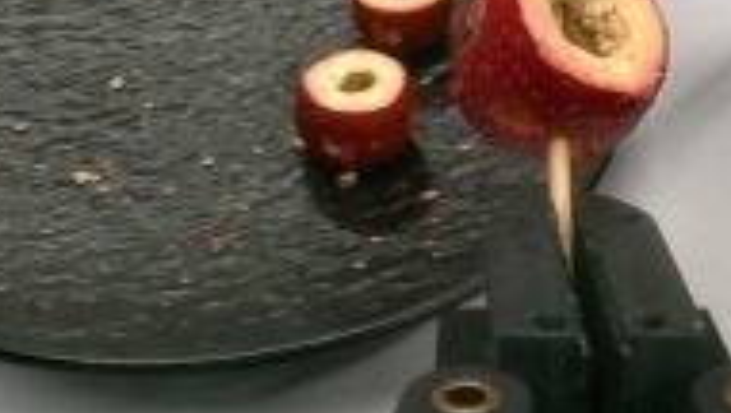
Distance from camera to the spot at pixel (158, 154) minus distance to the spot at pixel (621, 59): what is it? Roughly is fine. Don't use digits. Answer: Thirteen centimetres
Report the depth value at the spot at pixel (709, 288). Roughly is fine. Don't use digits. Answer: Nineteen centimetres
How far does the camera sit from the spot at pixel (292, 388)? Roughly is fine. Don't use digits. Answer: Eighteen centimetres
